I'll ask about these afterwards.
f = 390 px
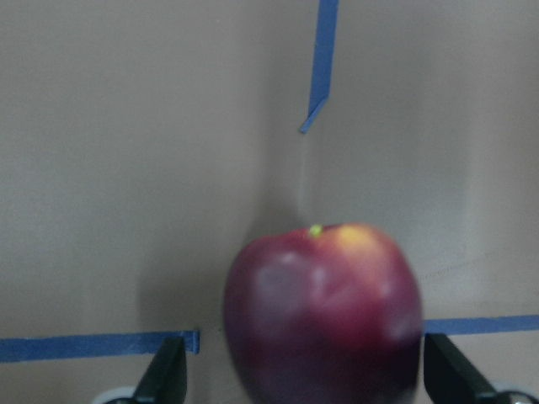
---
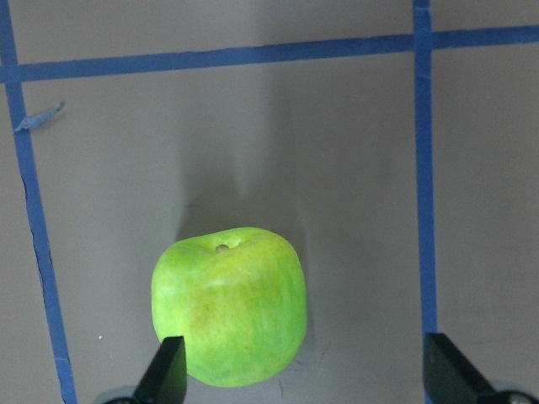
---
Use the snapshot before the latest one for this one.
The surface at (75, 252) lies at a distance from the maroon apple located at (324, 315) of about 105 mm.
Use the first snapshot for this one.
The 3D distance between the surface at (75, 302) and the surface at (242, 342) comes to 72 mm.
